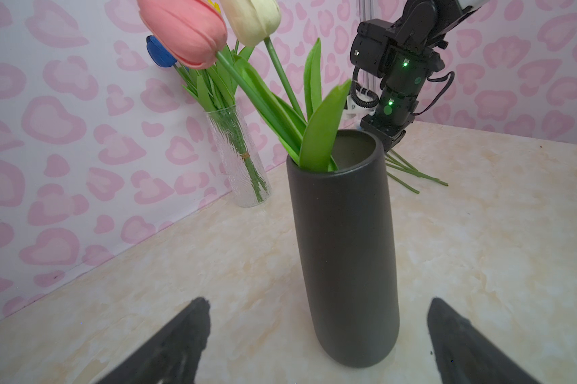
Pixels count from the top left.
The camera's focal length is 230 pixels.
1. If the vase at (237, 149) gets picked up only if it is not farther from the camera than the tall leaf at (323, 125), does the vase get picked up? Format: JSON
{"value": "no"}
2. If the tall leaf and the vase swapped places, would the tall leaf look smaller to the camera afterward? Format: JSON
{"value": "yes"}
